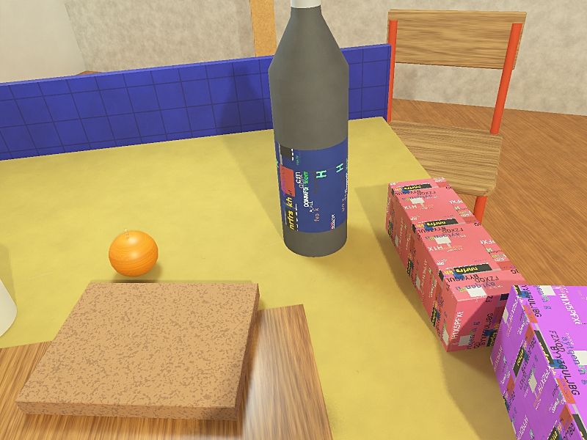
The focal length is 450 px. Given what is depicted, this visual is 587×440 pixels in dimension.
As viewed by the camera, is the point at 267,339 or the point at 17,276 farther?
the point at 17,276

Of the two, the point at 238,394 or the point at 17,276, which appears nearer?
the point at 238,394

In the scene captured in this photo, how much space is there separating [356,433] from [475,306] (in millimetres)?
158

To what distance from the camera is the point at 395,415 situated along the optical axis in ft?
1.317

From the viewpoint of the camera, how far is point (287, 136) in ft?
1.632

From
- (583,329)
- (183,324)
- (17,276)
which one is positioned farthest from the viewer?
(17,276)

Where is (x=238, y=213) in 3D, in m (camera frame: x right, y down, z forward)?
(-0.084, -0.009, 0.680)

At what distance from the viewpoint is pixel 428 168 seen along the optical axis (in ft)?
4.586

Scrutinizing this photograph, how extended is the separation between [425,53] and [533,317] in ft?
4.444

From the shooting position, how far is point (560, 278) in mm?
1614

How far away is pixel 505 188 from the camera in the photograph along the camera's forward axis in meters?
2.114

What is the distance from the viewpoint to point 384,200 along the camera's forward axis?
2.250 ft

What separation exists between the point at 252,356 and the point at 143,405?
0.371ft

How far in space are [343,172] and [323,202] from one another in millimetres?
42

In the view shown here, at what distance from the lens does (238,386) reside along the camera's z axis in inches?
16.12

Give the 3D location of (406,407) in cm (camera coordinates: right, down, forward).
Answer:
(10.2, 17.0, 40.7)

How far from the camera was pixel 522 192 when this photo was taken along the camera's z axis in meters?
2.080
